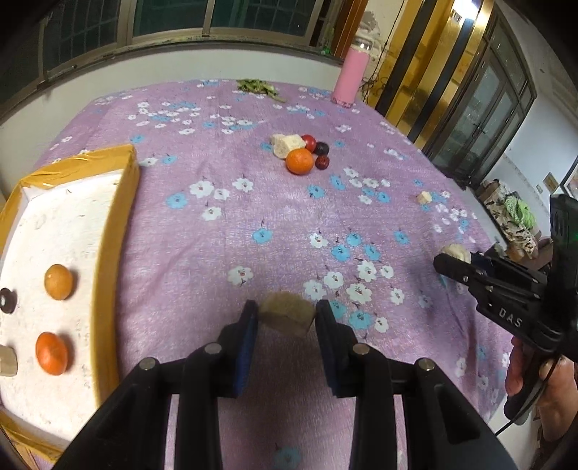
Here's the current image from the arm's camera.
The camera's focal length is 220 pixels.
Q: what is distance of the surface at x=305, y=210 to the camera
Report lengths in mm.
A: 241 millimetres
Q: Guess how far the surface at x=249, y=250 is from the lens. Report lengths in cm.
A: 19.6 centimetres
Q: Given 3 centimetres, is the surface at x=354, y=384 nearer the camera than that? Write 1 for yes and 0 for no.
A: 0
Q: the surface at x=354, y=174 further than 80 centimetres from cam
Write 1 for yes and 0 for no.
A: 0
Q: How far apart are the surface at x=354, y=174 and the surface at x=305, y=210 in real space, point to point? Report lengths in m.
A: 0.130 metres
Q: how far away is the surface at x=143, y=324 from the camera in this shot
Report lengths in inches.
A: 5.4 inches
